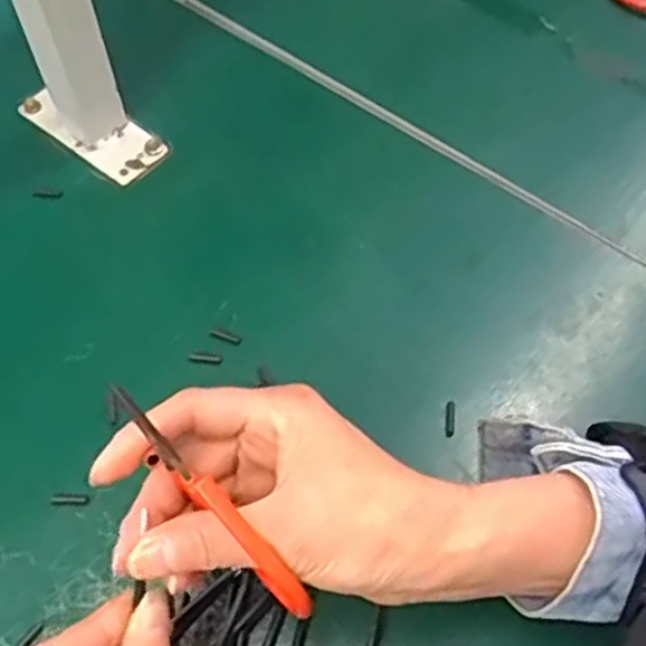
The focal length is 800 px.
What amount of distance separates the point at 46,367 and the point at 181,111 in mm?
198

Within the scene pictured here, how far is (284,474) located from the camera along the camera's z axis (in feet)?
0.957

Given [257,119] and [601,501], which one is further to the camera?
[257,119]

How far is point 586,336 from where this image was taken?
43.1 centimetres

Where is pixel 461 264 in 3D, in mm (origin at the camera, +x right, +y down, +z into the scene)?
(79, -34, 455)

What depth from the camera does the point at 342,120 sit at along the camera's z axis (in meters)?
0.509

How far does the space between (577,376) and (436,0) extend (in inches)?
12.51

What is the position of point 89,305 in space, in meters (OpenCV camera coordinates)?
(-0.128, -0.010, 0.446)

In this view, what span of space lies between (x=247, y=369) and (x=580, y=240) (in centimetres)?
20.9

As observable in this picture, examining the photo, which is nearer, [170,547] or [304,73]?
[170,547]

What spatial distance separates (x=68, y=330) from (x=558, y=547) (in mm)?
275

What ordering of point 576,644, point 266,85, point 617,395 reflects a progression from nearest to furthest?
point 576,644
point 617,395
point 266,85

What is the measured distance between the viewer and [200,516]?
28.1 centimetres

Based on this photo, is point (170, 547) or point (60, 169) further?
point (60, 169)

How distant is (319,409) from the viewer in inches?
11.71

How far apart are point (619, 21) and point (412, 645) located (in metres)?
0.448

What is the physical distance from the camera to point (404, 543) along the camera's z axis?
28.0cm

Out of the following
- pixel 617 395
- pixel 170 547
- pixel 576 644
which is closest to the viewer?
pixel 170 547

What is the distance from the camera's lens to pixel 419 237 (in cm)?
45.8

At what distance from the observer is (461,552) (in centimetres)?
28.7

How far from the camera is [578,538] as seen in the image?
0.299m

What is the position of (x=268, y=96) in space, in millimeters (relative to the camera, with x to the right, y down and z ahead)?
(-36, -152, 528)

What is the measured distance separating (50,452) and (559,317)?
275 millimetres
